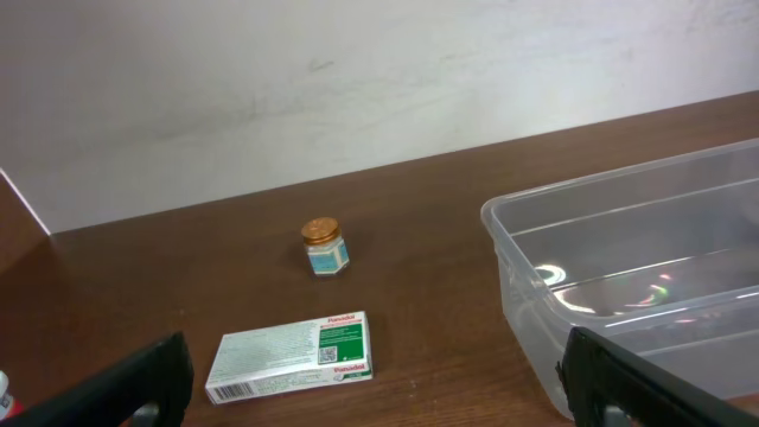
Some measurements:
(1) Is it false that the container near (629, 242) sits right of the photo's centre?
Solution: no
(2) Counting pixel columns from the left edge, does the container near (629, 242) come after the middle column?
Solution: yes
